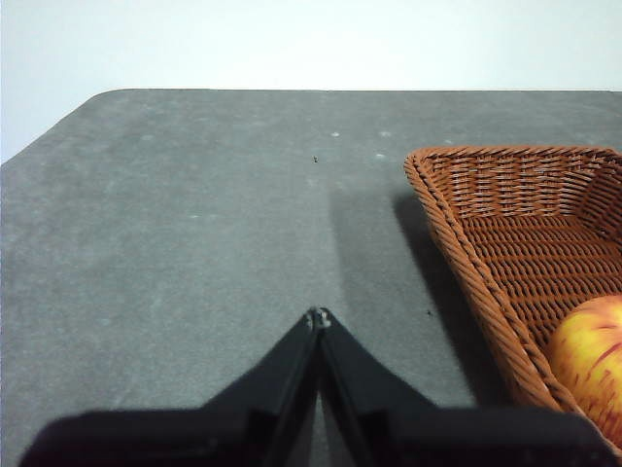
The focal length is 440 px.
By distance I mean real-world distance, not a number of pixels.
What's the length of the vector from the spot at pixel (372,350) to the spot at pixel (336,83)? Best guess: 55.0cm.
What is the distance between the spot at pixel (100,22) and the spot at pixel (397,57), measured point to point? That's roughly 44.7cm.
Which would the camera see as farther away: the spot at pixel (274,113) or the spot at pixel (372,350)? The spot at pixel (274,113) is the more distant one.
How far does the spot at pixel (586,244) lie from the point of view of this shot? The spot at pixel (586,244) sits about 35.2cm away.
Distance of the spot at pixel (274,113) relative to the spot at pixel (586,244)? approx 42.8cm
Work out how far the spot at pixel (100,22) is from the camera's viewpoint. 64.5cm.
